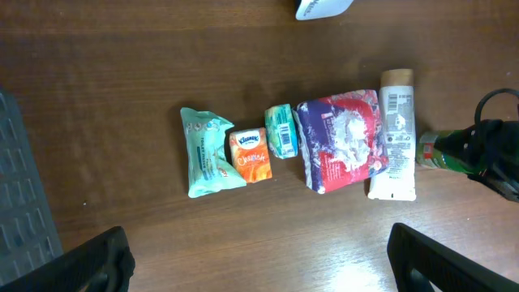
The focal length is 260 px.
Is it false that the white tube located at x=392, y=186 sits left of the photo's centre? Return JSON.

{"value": "yes"}

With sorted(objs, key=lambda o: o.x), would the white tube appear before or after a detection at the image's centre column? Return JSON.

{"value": "after"}

